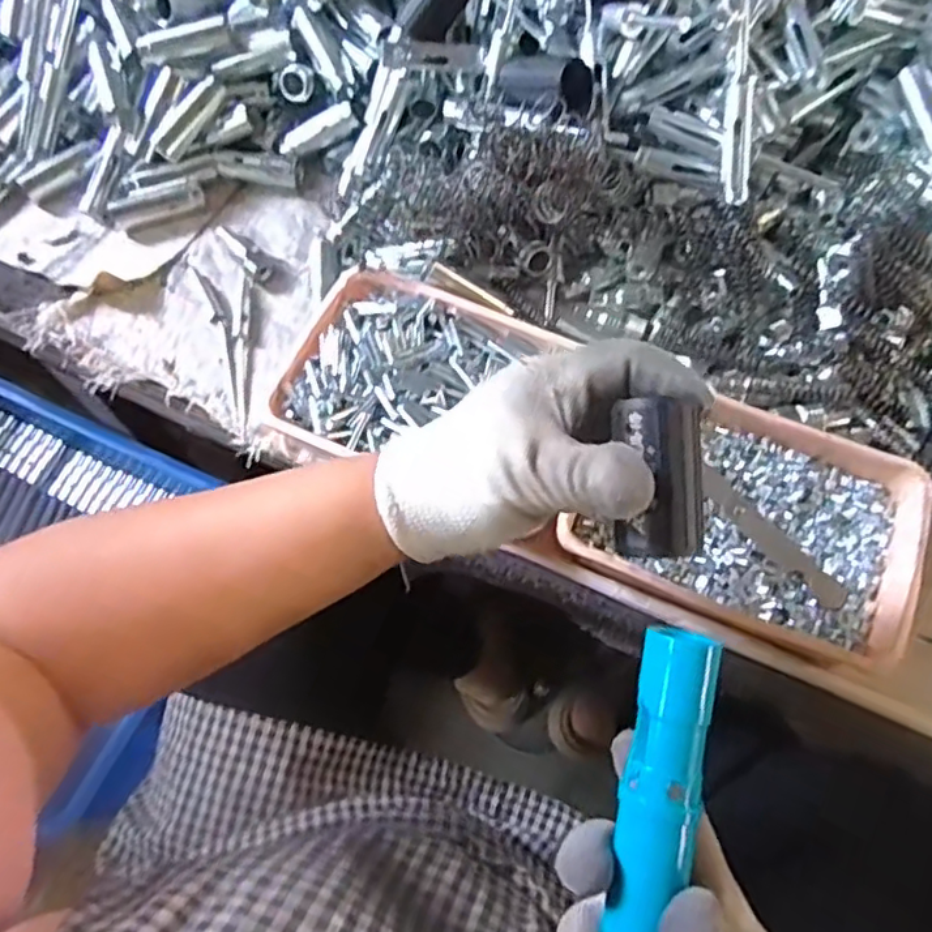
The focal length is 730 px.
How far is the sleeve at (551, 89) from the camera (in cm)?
49.8
